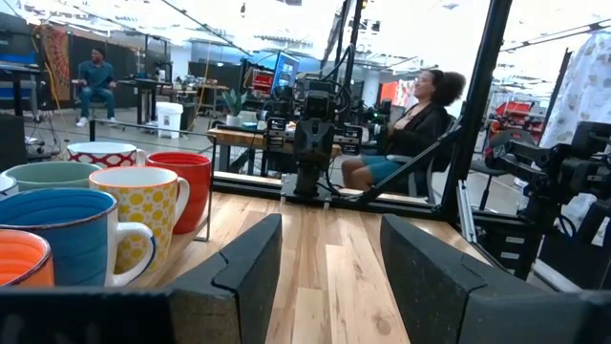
Q: Estimate the camera's range to the patterned mug seen at (107, 154). Use millimetres. Roughly is fine.
A: 411 millimetres
Q: Compared with the jaws, is the patterned mug seen at (107, 154) on the left or the right?
A: left
Q: In gripper terms, how much left/right and up/down until the tool tip points at the orange mug seen at (36, 275)? Use millimetres. Roughly is fine.
A: 161 millimetres left; 56 millimetres down
Q: if the hand moves 300 millimetres straight ahead, does it still fall short of the green mug seen at (45, 175)
A: no
Q: How far past the fingertips, in the pointing direction, is the orange mug seen at (36, 275)? Use millimetres. Roughly is fine.
A: 44 millimetres
Q: Is the green mug seen at (45, 175) left or right of the robot hand?
A: left
